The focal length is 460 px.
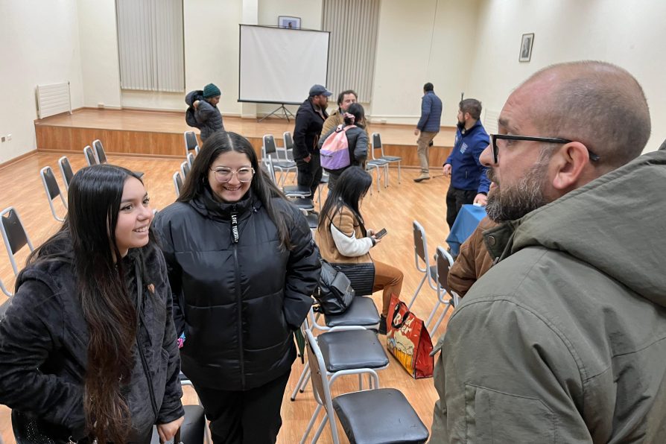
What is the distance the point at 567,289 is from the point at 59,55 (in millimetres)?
11028

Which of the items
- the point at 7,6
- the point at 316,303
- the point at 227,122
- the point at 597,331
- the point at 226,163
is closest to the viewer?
the point at 597,331

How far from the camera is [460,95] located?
11664 mm

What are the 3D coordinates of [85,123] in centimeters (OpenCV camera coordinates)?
(-482, -192, 888)

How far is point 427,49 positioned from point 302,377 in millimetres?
10294

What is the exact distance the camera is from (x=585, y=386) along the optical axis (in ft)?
1.94

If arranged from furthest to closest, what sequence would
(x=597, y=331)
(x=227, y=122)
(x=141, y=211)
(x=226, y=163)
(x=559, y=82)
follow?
1. (x=227, y=122)
2. (x=226, y=163)
3. (x=141, y=211)
4. (x=559, y=82)
5. (x=597, y=331)

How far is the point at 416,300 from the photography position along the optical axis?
13.0ft

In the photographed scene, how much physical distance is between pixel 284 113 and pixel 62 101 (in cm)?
475

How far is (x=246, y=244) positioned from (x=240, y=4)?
10.4 metres

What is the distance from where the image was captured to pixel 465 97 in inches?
457

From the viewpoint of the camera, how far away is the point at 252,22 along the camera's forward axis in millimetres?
10375

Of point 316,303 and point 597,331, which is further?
point 316,303

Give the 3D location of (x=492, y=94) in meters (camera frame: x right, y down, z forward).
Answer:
(3.57, -2.85, 10.25)

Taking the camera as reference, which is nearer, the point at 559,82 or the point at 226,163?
the point at 559,82

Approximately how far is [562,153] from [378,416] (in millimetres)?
1468

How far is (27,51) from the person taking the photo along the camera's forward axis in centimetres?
781

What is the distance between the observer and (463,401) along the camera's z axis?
63 centimetres

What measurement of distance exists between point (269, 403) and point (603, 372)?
147 cm

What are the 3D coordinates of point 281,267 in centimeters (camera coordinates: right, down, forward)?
(-20, 17, 176)

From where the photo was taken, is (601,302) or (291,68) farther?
(291,68)

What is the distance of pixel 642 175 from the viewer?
0.64 meters

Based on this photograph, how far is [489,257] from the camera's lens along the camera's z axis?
1773mm
